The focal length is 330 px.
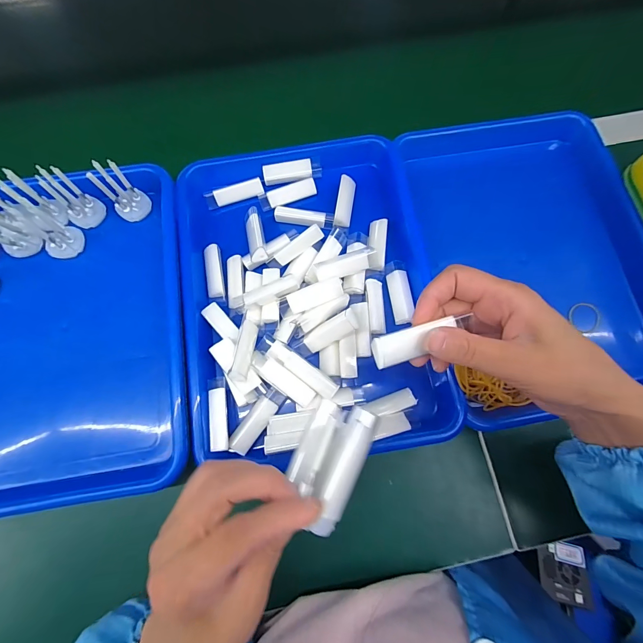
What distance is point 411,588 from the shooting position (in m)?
0.273

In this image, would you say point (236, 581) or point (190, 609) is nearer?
point (190, 609)

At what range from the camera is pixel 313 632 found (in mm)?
238

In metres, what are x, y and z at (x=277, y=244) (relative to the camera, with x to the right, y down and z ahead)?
(-0.047, -0.081, 0.353)

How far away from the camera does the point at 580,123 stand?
15.19 inches

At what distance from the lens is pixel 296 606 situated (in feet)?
0.867

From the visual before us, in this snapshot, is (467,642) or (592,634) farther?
(592,634)

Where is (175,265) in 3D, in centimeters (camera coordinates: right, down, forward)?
(-14.8, -5.7, 33.5)

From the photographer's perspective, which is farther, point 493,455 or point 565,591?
point 565,591

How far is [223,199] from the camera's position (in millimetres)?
377

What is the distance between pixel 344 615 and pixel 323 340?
0.216 m

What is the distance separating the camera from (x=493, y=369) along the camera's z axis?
0.639 ft

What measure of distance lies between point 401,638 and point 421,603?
0.034 metres

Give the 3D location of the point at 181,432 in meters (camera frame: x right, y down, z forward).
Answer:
(-0.125, 0.099, 0.297)

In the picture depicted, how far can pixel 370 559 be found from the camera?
0.306 metres

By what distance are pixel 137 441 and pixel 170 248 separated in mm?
190

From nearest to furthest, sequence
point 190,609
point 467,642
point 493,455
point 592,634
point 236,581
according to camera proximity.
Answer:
1. point 190,609
2. point 236,581
3. point 467,642
4. point 493,455
5. point 592,634

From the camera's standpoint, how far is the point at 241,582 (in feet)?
0.577

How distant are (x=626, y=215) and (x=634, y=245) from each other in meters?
0.035

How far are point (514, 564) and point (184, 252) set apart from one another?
1.659 ft

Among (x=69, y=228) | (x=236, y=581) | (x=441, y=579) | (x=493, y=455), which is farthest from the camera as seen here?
(x=69, y=228)

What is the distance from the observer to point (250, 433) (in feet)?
1.027

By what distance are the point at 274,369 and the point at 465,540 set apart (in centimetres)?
23.8
